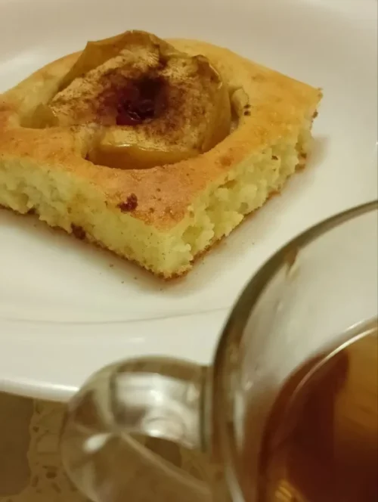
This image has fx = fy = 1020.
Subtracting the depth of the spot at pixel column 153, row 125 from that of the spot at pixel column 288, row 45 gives 65 millimeters.
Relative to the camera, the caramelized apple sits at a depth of 378 millimeters.
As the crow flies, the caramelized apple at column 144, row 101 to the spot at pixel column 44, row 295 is 87 millimeters.
